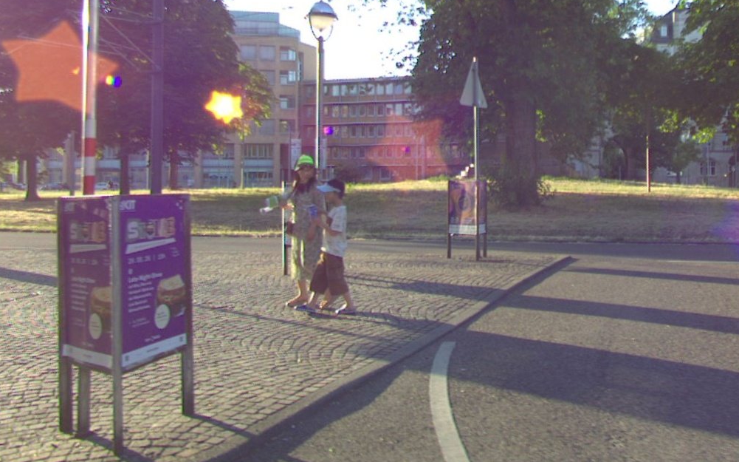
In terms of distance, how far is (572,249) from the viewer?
15.0 metres

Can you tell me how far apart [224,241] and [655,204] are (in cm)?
1676

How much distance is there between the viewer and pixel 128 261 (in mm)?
13409

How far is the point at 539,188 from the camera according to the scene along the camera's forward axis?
23.9 meters

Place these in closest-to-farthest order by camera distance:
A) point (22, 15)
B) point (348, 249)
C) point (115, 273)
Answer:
point (348, 249), point (115, 273), point (22, 15)

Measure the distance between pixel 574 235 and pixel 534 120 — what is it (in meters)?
5.77

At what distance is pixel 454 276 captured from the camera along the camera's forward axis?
394 inches

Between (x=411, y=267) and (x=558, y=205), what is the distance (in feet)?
58.9

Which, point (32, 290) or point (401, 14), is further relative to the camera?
point (401, 14)

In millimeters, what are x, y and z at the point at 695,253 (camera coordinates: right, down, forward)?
(6349, 464, 13708)

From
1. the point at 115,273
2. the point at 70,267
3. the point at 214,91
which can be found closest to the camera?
the point at 115,273

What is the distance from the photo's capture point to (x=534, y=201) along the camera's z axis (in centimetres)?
2433

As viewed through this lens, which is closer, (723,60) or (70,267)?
(70,267)

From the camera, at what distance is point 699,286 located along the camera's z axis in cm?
872

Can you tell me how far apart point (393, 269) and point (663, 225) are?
12.8 meters

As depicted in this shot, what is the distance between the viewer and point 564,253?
556 inches

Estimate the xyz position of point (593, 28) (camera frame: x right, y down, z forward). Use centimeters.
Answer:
(766, -669, 2395)

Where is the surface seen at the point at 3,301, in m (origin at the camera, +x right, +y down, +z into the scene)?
(-4.11, 0.74, 9.31)

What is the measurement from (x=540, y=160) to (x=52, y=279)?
16.6 metres

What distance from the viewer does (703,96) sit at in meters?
29.3

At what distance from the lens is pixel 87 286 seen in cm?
1028

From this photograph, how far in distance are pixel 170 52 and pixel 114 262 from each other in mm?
18558
